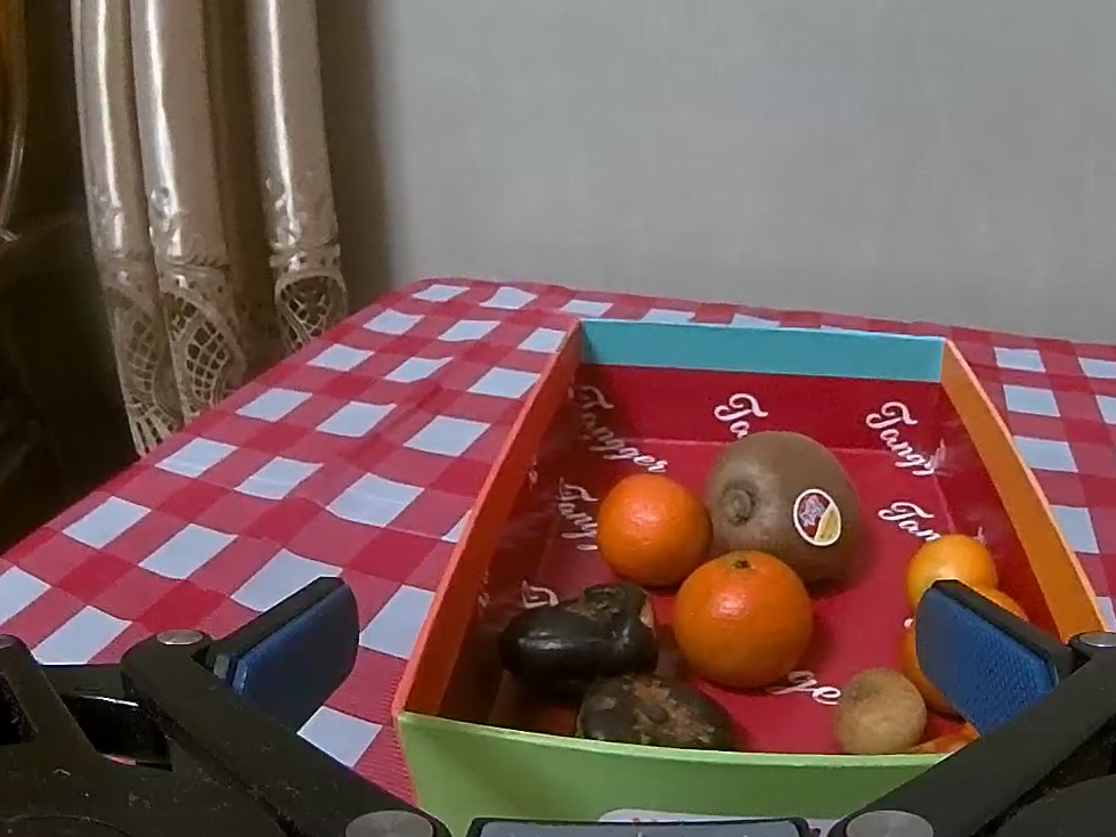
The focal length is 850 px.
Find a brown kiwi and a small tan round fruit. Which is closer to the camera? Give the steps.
Brown kiwi: pixel (784, 512), depth ≈ 26.1 cm
Small tan round fruit: pixel (881, 714), depth ≈ 20.6 cm
Comparison: 20.6 < 26.1
Closer to the camera: small tan round fruit
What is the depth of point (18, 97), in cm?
55.9
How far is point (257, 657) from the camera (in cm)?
9.7
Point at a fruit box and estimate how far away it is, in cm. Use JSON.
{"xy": [528, 757], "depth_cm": 15.4}
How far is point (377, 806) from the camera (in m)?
0.064
